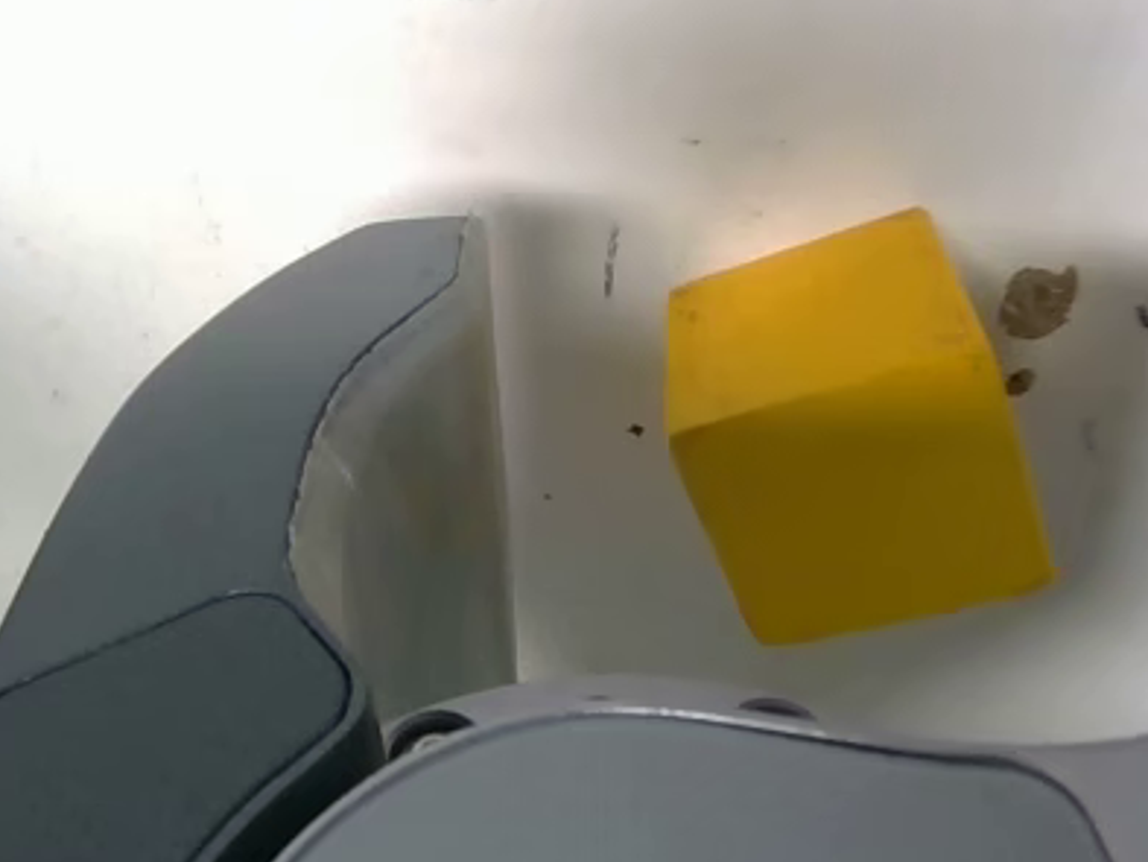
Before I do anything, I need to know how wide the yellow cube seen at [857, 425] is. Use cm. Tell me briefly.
Edge to edge, the yellow cube seen at [857, 425] spans 4.0 cm.
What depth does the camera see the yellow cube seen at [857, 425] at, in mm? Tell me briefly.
The distance from the camera to the yellow cube seen at [857, 425] is 142 mm.
